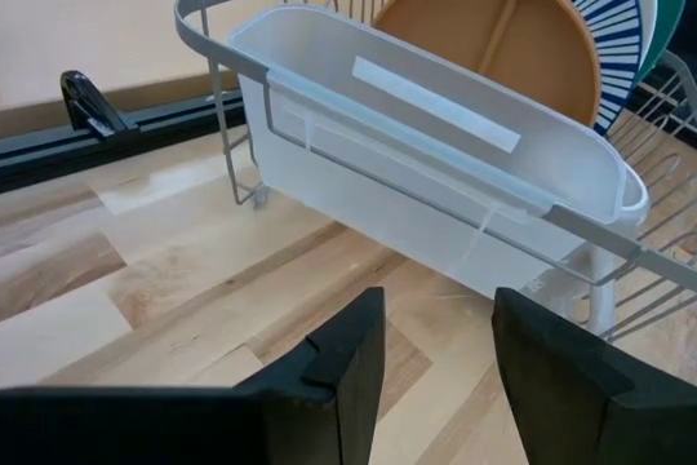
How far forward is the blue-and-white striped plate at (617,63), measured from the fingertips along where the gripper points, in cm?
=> 26.0 centimeters along the approach axis.
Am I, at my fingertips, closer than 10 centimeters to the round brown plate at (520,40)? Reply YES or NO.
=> NO
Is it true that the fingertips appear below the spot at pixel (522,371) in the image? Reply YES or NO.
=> NO.
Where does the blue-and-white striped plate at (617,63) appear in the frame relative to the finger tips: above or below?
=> In the frame, the blue-and-white striped plate at (617,63) is above the finger tips.
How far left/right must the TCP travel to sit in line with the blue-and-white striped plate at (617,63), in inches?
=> Looks like 6.6 inches to the right.
